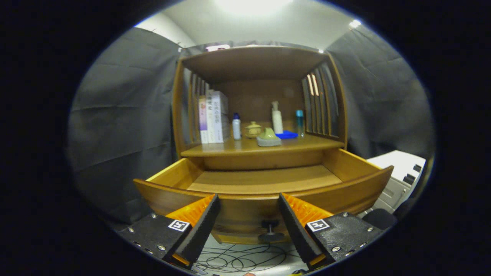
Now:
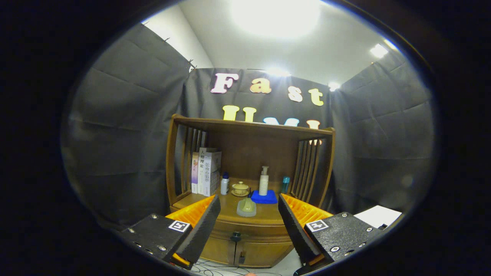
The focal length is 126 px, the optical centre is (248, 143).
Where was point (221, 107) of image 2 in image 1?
hidden
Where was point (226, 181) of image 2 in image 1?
[238, 121]
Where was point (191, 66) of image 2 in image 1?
[180, 47]
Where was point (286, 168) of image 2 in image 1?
[295, 107]
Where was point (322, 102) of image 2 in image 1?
hidden
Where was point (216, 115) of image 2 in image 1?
hidden
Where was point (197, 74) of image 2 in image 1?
[188, 52]
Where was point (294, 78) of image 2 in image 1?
[283, 42]
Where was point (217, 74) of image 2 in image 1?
[207, 47]
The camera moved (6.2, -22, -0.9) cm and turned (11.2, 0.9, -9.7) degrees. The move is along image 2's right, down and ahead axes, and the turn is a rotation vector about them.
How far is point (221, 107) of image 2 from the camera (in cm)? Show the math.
In image 1: hidden, so can't triangulate
Estimated depth ≈ 122.1 cm
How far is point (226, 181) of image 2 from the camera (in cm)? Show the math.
In image 1: (238, 121)
Lens distortion: too large to triangulate
Estimated depth ≈ 58.1 cm
